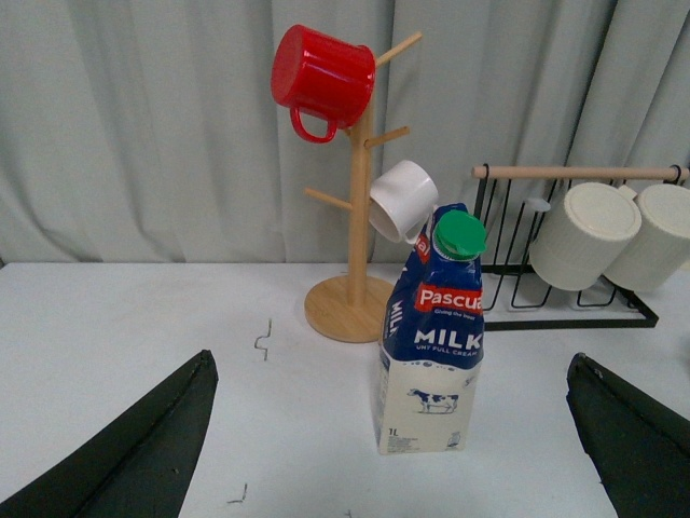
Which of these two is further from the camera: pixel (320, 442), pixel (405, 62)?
pixel (405, 62)
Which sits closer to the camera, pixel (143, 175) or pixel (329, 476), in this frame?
pixel (329, 476)
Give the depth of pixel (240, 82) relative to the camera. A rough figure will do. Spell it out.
forty-eight centimetres
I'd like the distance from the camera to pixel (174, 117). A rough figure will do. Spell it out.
forty-eight centimetres
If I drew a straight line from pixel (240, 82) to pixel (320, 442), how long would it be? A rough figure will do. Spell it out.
thirty-eight centimetres
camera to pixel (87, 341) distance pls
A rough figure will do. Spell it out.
forty-eight centimetres
